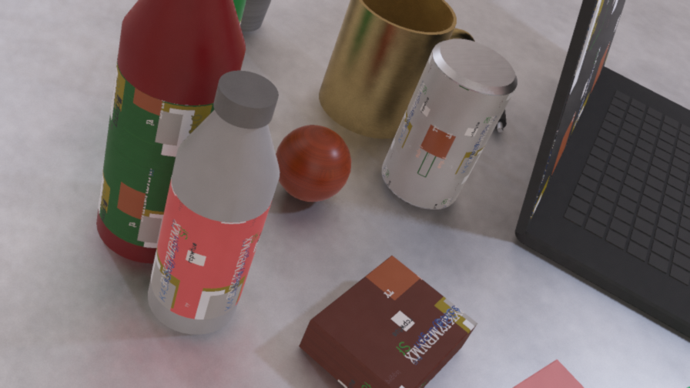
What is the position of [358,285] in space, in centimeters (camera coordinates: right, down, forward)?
(0.9, 5.9, 49.7)

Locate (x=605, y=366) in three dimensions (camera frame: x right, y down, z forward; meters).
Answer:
(0.184, 0.122, 0.551)

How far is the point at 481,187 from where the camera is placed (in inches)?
26.10

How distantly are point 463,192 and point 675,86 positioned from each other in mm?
422

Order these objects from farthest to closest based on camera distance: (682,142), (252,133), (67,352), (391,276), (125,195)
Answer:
(682,142) → (391,276) → (125,195) → (67,352) → (252,133)

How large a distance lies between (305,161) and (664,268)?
0.312 metres

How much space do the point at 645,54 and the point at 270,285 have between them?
66.3 cm

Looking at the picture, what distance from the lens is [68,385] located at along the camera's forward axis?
1.378 ft

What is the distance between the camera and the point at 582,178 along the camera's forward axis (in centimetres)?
69.6

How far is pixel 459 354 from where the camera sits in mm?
519

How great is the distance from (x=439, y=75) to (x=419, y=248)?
12.9cm

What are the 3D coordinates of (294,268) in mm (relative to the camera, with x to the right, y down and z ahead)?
(-34, 51, 531)

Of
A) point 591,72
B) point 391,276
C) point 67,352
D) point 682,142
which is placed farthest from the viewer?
point 682,142

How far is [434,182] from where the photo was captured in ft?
1.953

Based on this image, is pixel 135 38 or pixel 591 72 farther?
pixel 591 72

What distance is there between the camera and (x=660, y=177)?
2.418 ft

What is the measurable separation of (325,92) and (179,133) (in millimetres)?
260

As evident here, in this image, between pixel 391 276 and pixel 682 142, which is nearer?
pixel 391 276

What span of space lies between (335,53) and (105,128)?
19.8cm

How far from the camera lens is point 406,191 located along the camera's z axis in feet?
1.992

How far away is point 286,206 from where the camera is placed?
574 mm

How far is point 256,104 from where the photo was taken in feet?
1.232
